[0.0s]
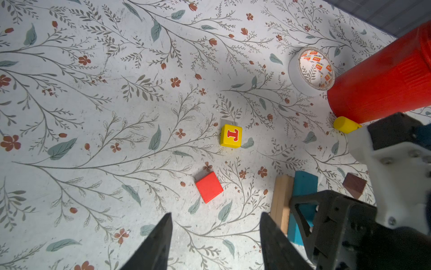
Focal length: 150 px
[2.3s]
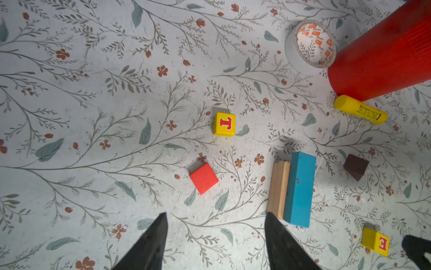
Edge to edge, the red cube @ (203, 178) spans 1.2 inches.
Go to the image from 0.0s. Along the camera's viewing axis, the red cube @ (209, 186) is 8.3 inches out.
